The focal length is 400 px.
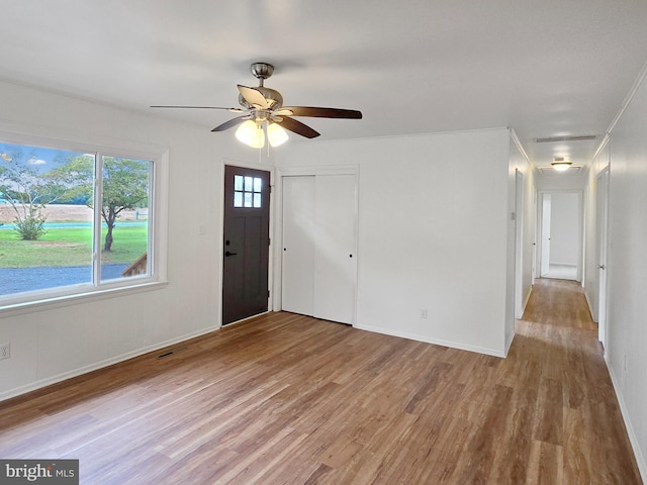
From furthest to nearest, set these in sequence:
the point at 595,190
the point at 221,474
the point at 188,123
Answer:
the point at 595,190 > the point at 188,123 > the point at 221,474

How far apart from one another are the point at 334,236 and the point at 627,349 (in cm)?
329

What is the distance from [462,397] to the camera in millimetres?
3193

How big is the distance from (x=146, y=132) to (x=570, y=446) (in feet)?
14.1

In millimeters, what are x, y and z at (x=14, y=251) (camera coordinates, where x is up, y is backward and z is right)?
(-67, -3129, -2411)

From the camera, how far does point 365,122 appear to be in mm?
4094

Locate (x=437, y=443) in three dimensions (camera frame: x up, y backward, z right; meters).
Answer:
(-1.28, -2.55, 0.72)

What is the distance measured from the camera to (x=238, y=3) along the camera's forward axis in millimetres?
1802

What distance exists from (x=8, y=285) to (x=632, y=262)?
454cm

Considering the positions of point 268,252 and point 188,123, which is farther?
point 268,252

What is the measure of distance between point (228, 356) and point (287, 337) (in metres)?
0.81

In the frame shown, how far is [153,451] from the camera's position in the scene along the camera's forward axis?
2.40m

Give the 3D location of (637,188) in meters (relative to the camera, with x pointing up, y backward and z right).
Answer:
(0.35, -2.61, 2.05)

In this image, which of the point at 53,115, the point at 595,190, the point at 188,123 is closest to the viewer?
the point at 53,115

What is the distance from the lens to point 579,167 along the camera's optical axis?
704cm

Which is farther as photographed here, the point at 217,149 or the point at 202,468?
the point at 217,149

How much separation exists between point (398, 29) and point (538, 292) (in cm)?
703

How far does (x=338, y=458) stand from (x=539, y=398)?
1828 millimetres

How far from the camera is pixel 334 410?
2943 millimetres

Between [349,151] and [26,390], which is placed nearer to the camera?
[26,390]

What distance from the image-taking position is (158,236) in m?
4.15

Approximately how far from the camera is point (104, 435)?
101 inches

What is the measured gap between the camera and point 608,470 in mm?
2287
